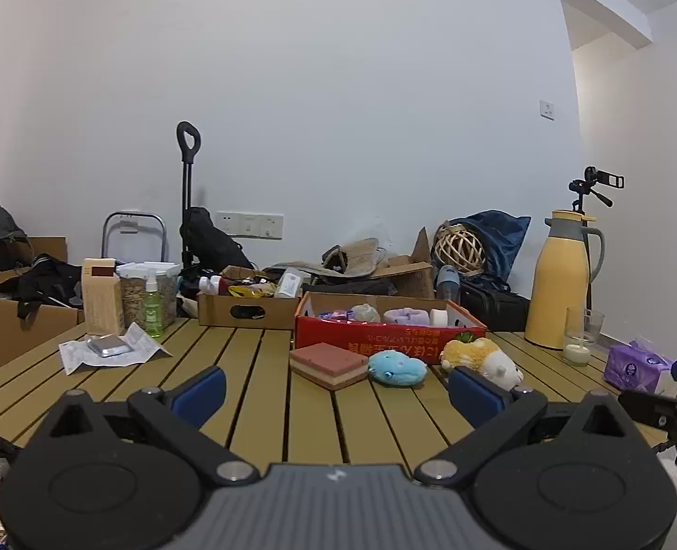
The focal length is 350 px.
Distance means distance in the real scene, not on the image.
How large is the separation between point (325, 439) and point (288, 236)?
1.013m

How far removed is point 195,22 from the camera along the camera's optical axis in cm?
110.2

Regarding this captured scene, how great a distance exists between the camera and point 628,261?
1.756 meters

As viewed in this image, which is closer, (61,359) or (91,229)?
(61,359)

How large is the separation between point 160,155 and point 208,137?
0.681 ft

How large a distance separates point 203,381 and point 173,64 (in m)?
1.496

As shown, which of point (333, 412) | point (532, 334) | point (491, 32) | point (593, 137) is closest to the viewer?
point (333, 412)

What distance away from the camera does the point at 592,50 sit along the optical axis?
6.328 feet

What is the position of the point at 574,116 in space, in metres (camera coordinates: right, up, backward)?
(1.187, 0.809, -1.329)

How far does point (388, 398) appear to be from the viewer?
17.52 inches

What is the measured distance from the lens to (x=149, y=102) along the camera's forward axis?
1.140m

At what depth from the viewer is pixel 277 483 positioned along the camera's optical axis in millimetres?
56

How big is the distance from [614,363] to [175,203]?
1.414m

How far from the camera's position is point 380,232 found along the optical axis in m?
1.266

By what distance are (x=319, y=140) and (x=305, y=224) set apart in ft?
1.067

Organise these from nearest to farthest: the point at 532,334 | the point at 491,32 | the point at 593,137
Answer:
the point at 532,334 → the point at 491,32 → the point at 593,137

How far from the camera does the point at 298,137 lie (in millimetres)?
1235

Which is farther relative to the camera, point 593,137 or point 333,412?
point 593,137

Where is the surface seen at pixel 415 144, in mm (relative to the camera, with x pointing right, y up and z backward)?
(299, 510, -1280)

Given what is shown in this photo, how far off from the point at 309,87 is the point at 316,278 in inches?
30.87

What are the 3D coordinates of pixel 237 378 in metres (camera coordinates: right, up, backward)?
(-0.145, -0.147, -0.468)

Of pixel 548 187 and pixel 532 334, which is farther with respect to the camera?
pixel 548 187

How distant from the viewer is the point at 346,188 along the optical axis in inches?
50.42
